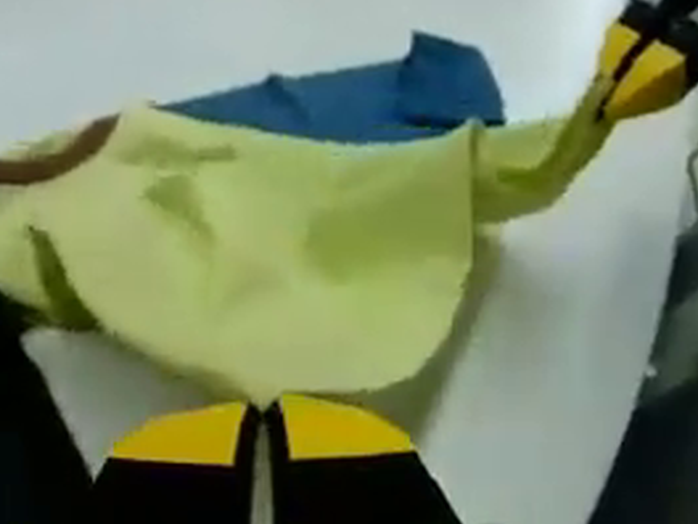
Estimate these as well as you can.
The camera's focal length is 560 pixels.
Between the point at (667, 189) and the point at (318, 59), the lens is nearest to the point at (667, 189).
Between the point at (43, 297) and the point at (585, 3), the lens is nearest to the point at (43, 297).
Between the point at (535, 228) and the point at (133, 313), the lens is nearest to the point at (133, 313).
As far as I can tell, the point at (284, 54) is 501 mm from the camera.
The estimated distance from the point at (133, 313) to the point at (667, 189) is 402 mm.
